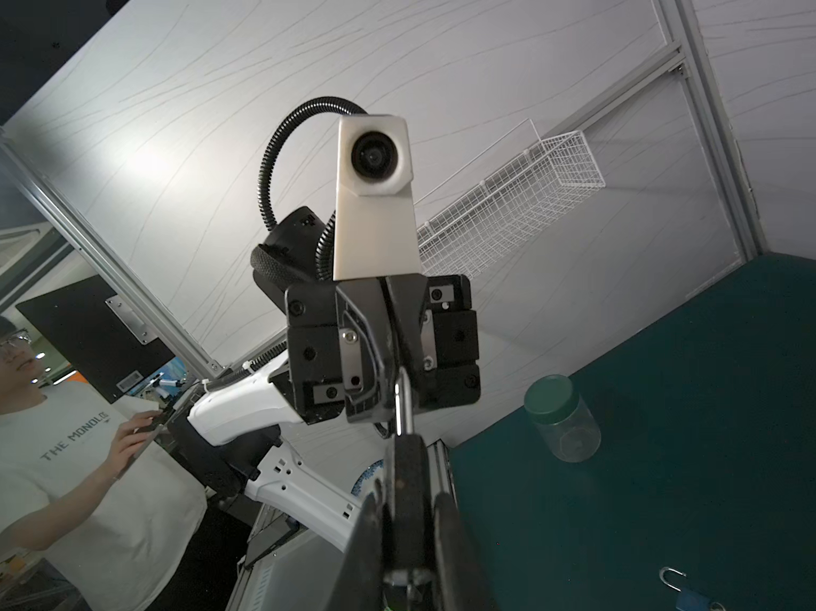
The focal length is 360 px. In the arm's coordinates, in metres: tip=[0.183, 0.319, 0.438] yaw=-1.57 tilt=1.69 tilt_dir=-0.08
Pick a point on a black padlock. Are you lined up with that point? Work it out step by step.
Black padlock: at (405, 499)
Spot straight below the gripper: (406, 514)
Offset right in the image ~ 0.004 m
Offset up in the image ~ -0.004 m
Image right, in the arm's axes = (cos(yaw), sin(yaw)) = (cos(-1.57), sin(-1.57)) = (0.001, -1.000)
Image up, in the arm's axes = (-sin(yaw), cos(yaw)) = (1.000, 0.001)
Move = offset right * image right + offset up * image up = 0.004 * (0.001, -1.000) + (-0.004) * (1.000, 0.001) = (-0.004, -0.004) m
New position = tip + move = (0.183, 0.319) + (-0.004, -0.004) = (0.179, 0.315) m
Distance to move = sqrt((-0.004)**2 + (-0.004)**2) = 0.006 m
Lined up (within 0.02 m)? 0.006 < 0.02, so yes
